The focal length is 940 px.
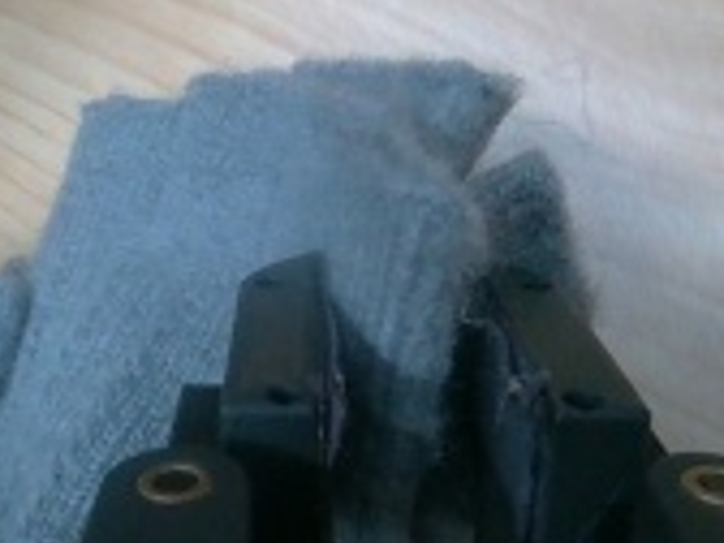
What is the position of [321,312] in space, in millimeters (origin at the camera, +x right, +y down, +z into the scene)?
(-4, 4, 94)

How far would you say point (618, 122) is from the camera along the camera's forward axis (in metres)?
0.153

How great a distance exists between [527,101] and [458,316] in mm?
72

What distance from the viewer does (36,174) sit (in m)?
0.183

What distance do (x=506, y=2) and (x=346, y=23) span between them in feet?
0.095

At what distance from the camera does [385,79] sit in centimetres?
12.9

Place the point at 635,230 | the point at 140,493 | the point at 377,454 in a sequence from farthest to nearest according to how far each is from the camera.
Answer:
the point at 635,230 > the point at 377,454 > the point at 140,493

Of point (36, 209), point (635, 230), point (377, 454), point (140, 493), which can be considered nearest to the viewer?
point (140, 493)

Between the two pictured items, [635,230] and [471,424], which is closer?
[471,424]

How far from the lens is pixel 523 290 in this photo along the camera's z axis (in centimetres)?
9.9

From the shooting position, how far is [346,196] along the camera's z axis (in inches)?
4.08

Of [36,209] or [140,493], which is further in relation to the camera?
[36,209]

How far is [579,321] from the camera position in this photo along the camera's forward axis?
0.093 m

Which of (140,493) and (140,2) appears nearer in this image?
(140,493)

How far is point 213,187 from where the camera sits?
11.6 centimetres

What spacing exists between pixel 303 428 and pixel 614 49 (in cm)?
10.5

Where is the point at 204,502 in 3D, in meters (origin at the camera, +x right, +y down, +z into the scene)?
(-0.012, 0.017, 0.069)

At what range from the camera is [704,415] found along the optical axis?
13.4 centimetres

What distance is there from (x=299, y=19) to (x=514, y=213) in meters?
0.075

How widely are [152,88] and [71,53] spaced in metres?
0.023

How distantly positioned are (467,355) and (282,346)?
2.1cm

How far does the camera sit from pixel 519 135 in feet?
0.514

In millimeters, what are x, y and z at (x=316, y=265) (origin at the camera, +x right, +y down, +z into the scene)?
(-5, -1, 102)
